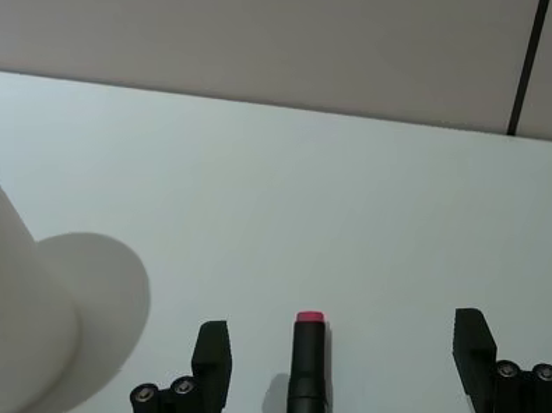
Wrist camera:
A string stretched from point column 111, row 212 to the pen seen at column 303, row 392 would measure 17 cm.
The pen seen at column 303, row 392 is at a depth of 23 cm.
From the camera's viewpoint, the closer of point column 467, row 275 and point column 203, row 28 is point column 467, row 275.
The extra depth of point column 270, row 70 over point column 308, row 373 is 9 cm.
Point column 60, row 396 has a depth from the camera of 26 cm.
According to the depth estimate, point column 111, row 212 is 33 cm from the camera.
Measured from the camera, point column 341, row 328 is 26 cm away.
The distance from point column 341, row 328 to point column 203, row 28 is 18 cm.
